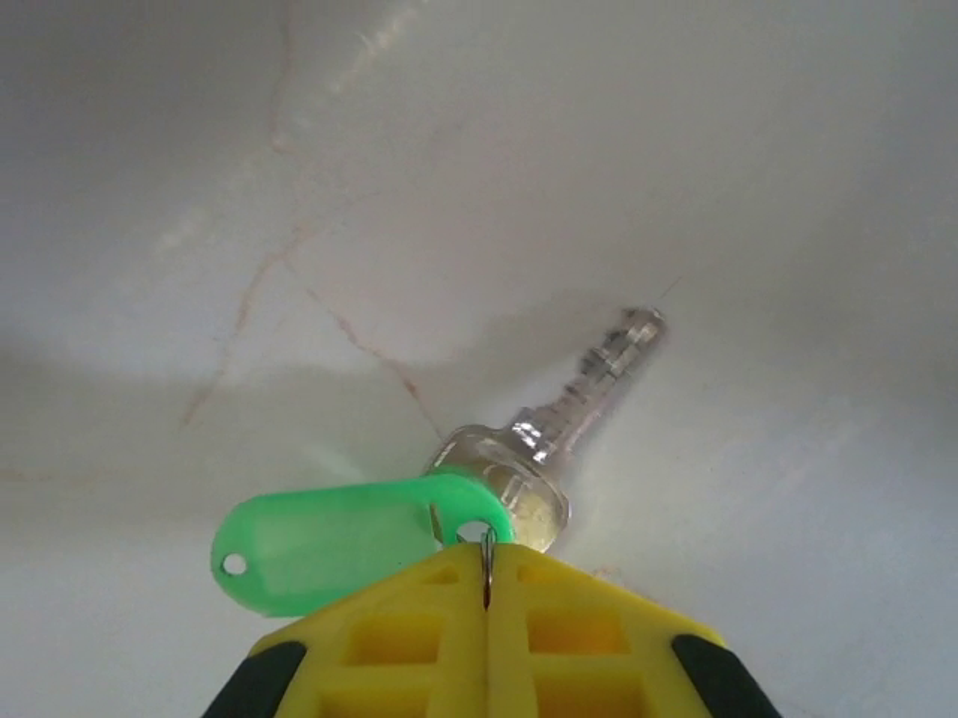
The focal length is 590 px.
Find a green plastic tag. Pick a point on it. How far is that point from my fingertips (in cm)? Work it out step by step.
Where the fingertips would meet: pixel (489, 577), depth: about 9.4 cm
Green plastic tag: pixel (294, 552), depth: about 9.9 cm
Forward = object depth - fingertip depth = 9.9 - 9.4 = 0.5 cm
Right of the fingertips: about -3.3 cm
Down from the fingertips: about -0.2 cm
Distance = sqrt(forward^2 + right^2 + down^2) = sqrt(0.5^2 + (-3.3)^2 + (-0.2)^2) = 3.3 cm
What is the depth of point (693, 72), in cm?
10.0
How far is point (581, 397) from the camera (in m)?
0.10
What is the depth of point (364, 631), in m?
0.07
